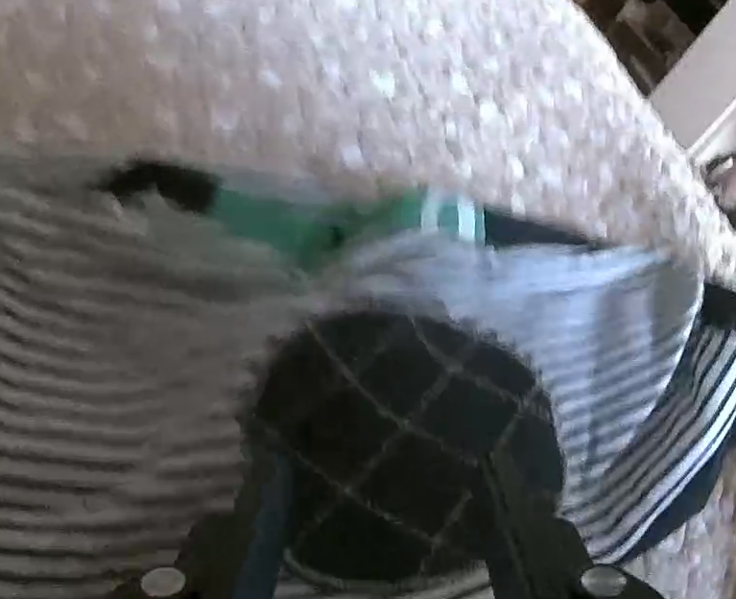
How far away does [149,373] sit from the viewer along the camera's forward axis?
0.15 m

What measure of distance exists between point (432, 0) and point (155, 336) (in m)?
0.33

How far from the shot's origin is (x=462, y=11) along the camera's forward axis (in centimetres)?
37.7

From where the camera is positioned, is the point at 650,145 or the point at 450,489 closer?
the point at 450,489

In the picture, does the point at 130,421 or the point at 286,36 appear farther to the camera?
the point at 286,36

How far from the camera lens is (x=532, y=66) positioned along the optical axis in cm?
35.4

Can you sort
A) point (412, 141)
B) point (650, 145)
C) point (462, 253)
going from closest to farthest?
1. point (462, 253)
2. point (412, 141)
3. point (650, 145)

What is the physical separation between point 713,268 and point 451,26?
0.764ft

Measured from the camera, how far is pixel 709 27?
137.1 centimetres

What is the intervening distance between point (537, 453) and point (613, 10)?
2.47 m

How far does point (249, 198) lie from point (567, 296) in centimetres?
12.2

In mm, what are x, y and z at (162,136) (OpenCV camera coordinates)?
(-80, -63, 213)

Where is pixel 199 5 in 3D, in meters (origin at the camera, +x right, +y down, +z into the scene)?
(-0.090, -0.155, 0.274)

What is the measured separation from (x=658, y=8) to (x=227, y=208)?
229.5 centimetres

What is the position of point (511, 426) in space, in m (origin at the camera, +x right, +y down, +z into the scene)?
(0.046, 0.040, 0.181)

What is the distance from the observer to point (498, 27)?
1.239 feet

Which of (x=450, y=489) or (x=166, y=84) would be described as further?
(x=166, y=84)

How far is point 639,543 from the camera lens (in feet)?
0.57

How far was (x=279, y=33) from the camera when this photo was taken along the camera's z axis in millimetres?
284

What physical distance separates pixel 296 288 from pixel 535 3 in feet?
1.28

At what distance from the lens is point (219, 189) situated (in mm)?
178

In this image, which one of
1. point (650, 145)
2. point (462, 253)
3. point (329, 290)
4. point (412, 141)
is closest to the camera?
point (329, 290)

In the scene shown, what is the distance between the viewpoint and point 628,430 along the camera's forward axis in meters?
0.19
